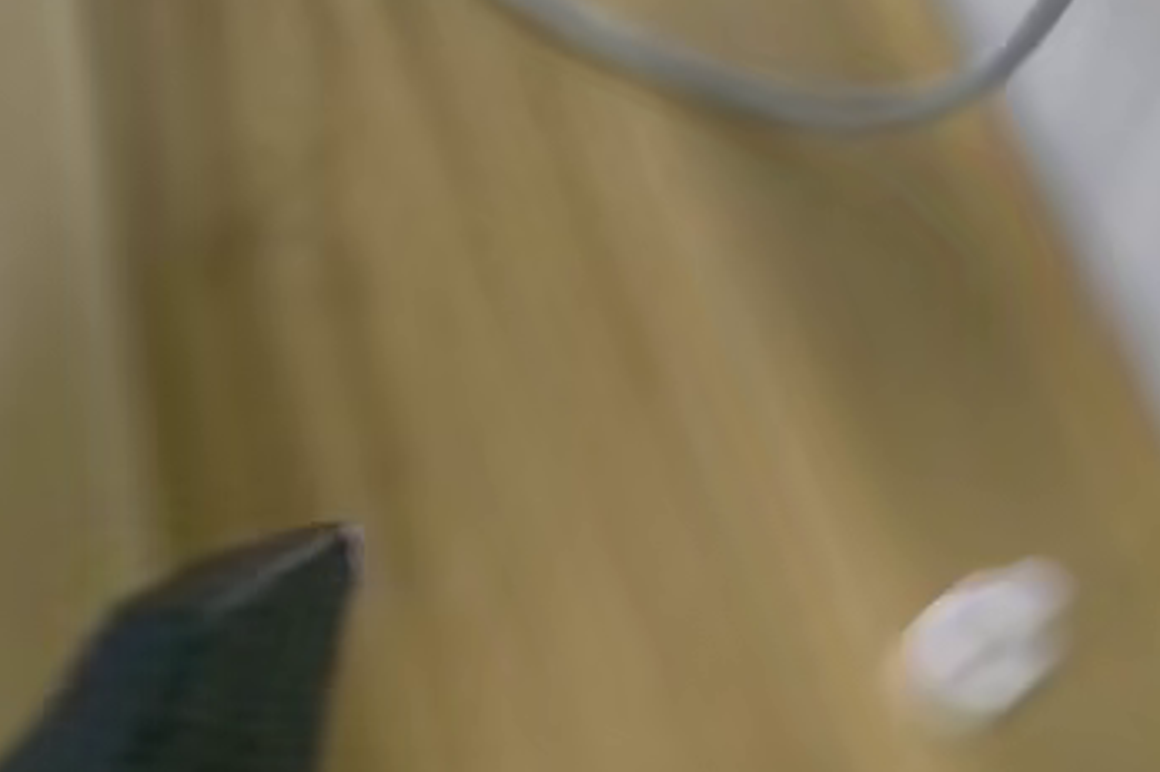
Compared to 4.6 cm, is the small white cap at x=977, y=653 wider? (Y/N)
N.
